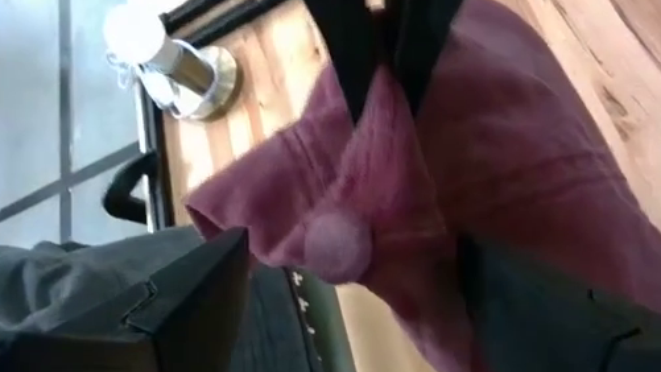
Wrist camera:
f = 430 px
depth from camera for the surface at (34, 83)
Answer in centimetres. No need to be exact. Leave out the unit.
232
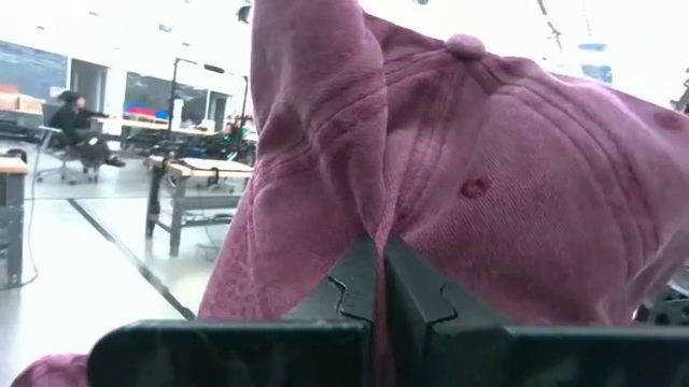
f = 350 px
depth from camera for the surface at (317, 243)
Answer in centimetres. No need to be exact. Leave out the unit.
11
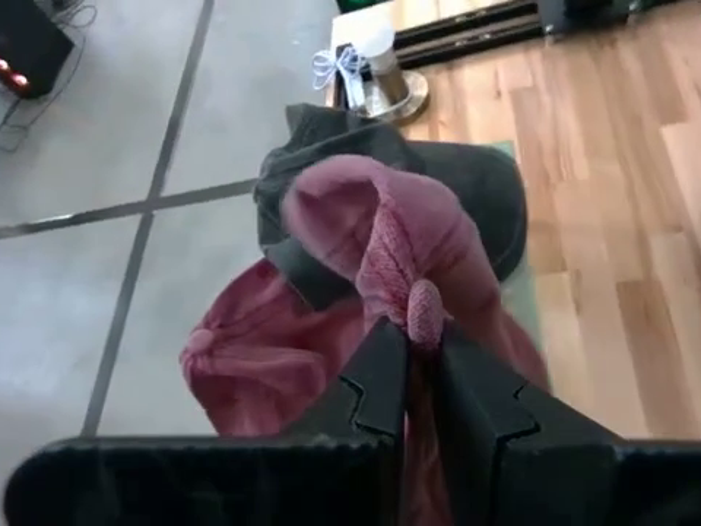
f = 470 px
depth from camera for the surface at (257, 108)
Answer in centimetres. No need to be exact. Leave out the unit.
227
